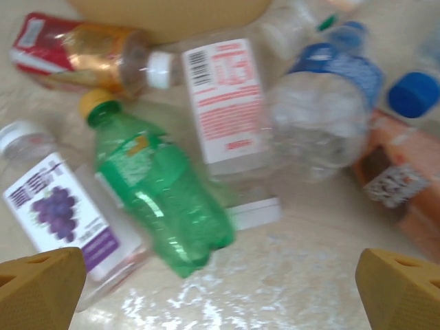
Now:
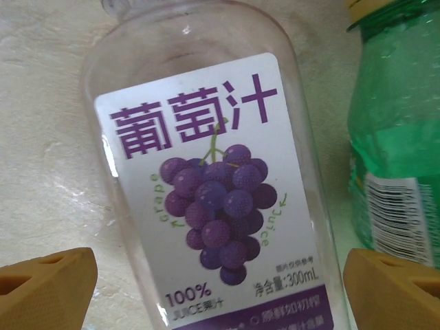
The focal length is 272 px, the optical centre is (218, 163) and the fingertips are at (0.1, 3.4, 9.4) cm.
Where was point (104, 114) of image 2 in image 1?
[6, 198]
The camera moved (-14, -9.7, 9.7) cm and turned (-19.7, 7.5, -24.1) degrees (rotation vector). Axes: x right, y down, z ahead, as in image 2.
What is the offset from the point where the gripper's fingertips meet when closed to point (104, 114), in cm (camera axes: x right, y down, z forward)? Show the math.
In image 1: (6, 198)
Lens distortion: small
Corrected for the turn = (6, 198) rotated by (19.7, -7.5, 24.1) degrees = (-52, -15)
Disparity in x = -52 - 104 = -156 px
Pixels from centre = -52 - 218 = -270 px
Depth = (focal length · move right - pixels from centre · move ahead) / disparity = (272 · (-14) - (-270) · 9.7) / (-156) = (-3808 - (-2619)) / (-156) = -1189 / (-156) = 7.6 cm
Right of the camera = (x - centre x) · depth / focal length = (104 - 218) · 7.6 / 272 = -3.2 cm
Down from the camera = (y - centre y) · depth / focal length = (114 - 163) · 7.6 / 272 = -1.4 cm
Offset = (right, down, depth) - fingertips = (-3.2, -1.4, 7.6) - (0.1, 3.4, 9.4) = (-3.3, -4.8, -1.8) cm
Between the fingers? no
